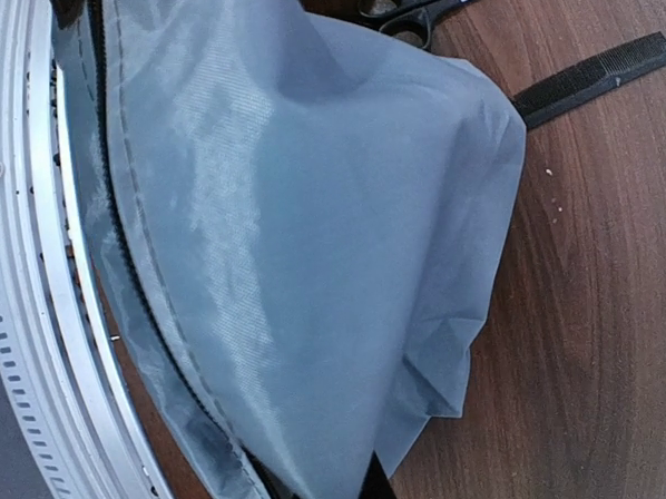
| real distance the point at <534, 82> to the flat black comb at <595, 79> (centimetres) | 4.7 |
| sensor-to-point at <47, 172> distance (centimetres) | 19.8 |
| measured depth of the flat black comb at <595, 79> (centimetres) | 17.9 |
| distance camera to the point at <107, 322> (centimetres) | 20.2 |
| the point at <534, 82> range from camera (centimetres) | 18.3 |
